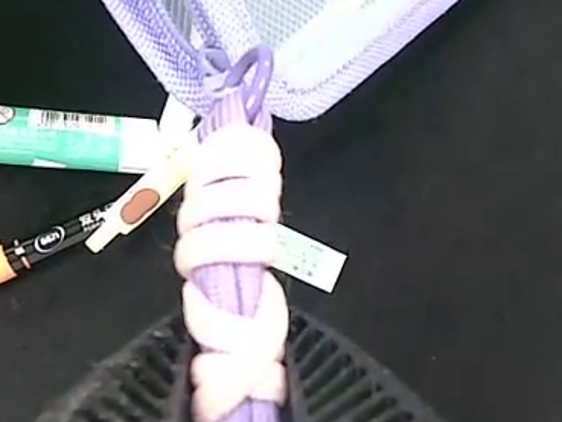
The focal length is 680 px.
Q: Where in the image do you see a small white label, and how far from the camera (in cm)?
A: column 306, row 256, 26.6 cm
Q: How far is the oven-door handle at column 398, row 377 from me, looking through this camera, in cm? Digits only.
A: Oven-door handle not visible
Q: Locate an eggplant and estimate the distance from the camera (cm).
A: Not visible
